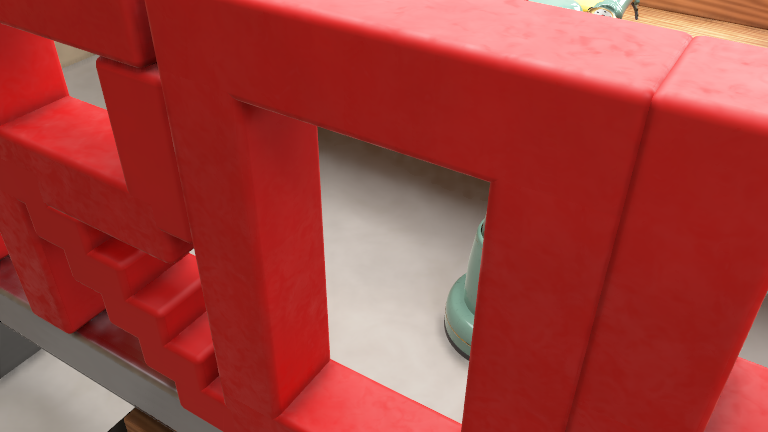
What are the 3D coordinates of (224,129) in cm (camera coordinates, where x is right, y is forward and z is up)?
(-21.9, 94.6, 11.9)

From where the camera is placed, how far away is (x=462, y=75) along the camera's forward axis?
0.699 m

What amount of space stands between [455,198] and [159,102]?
261.2cm

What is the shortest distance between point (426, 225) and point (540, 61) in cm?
267.5

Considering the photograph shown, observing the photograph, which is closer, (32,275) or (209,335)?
(209,335)

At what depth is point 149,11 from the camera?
0.906 m

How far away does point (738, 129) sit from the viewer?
22.87 inches

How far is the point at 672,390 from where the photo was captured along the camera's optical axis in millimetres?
758

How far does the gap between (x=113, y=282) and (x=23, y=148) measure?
30.4cm

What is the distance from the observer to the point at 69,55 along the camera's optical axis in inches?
187.64

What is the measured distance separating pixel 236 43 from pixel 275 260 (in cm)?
38.6

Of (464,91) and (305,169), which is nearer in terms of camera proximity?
(464,91)

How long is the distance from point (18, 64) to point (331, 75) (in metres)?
0.840

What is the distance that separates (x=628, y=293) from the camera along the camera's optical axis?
724 mm

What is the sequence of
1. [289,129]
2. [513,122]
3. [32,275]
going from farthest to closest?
[32,275] → [289,129] → [513,122]

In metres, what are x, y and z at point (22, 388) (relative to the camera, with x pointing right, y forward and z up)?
(-1.317, 2.511, -0.628)

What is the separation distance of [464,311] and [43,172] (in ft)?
5.461

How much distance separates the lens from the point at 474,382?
0.932 m

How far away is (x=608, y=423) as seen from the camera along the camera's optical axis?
32.90 inches

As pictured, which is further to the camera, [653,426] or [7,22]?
[7,22]

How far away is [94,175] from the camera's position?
3.950 feet

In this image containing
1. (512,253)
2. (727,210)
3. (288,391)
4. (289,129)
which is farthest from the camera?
(288,391)

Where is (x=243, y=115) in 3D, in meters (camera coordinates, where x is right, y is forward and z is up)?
(-0.189, 0.928, 0.135)
